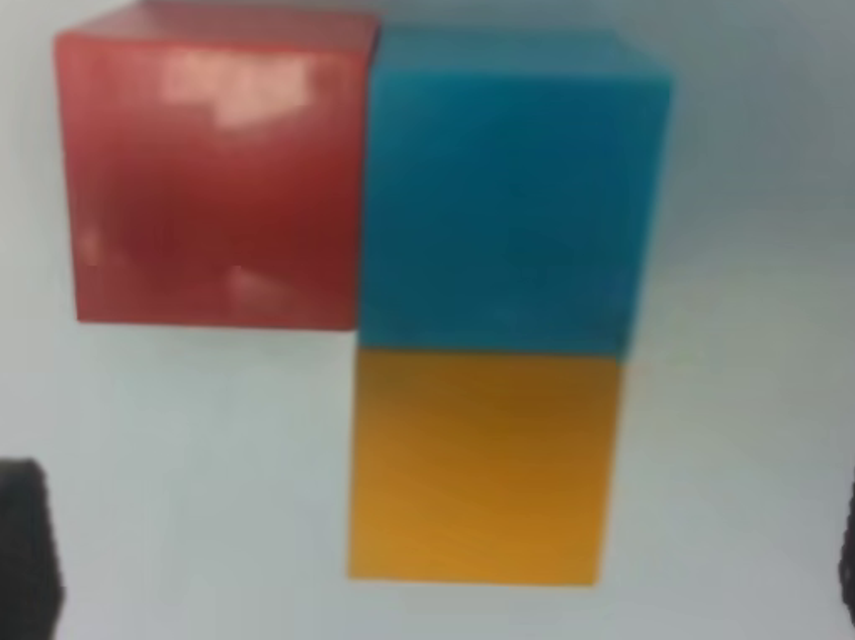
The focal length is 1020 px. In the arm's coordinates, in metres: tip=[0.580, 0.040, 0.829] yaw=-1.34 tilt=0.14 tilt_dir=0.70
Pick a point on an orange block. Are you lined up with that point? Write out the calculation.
Orange block: at (486, 452)
Going straight down, the gripper lands at: (427, 408)
Offset right in the image ~ 0.008 m
Offset up in the image ~ -0.006 m
Image right, in the arm's axes = (cos(yaw), sin(yaw)) = (cos(-1.34), sin(-1.34)) = (0.229, -0.973)
Image up, in the arm's axes = (-sin(yaw), cos(yaw)) = (0.973, 0.229)
Move = offset right * image right + offset up * image up = 0.008 * (0.229, -0.973) + (-0.006) * (0.973, 0.229) = (-0.004, -0.009) m
Goal = tip + move = (0.580, 0.040) + (-0.004, -0.009) = (0.576, 0.031) m
Distance to move = sqrt((-0.004)**2 + (-0.009)**2) = 0.010 m
Lined up (within 0.02 m)? 0.010 < 0.02, so yes
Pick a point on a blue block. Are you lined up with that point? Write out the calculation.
Blue block: at (514, 142)
Going straight down, the gripper lands at: (427, 408)
Offset right in the image ~ 0.010 m
Offset up in the image ~ 0.039 m
Image right, in the arm's axes = (cos(yaw), sin(yaw)) = (cos(-1.34), sin(-1.34)) = (0.229, -0.973)
Image up, in the arm's axes = (-sin(yaw), cos(yaw)) = (0.973, 0.229)
Move = offset right * image right + offset up * image up = 0.010 * (0.229, -0.973) + 0.039 * (0.973, 0.229) = (0.040, -0.001) m
Goal = tip + move = (0.580, 0.040) + (0.040, -0.001) = (0.620, 0.039) m
Distance to move = sqrt(0.040**2 + (-0.001)**2) = 0.040 m
Lined up (within 0.02 m)? 0.040 >= 0.02, so no
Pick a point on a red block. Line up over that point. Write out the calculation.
Red block: at (213, 117)
Going straight down, the gripper lands at: (427, 408)
Offset right in the image ~ -0.028 m
Offset up in the image ~ 0.042 m
Image right, in the arm's axes = (cos(yaw), sin(yaw)) = (cos(-1.34), sin(-1.34)) = (0.229, -0.973)
Image up, in the arm's axes = (-sin(yaw), cos(yaw)) = (0.973, 0.229)
Move = offset right * image right + offset up * image up = -0.028 * (0.229, -0.973) + 0.042 * (0.973, 0.229) = (0.034, 0.037) m
Goal = tip + move = (0.580, 0.040) + (0.034, 0.037) = (0.614, 0.077) m
Distance to move = sqrt(0.034**2 + 0.037**2) = 0.050 m
Already lined up (within 0.02 m)? 0.050 >= 0.02, so no
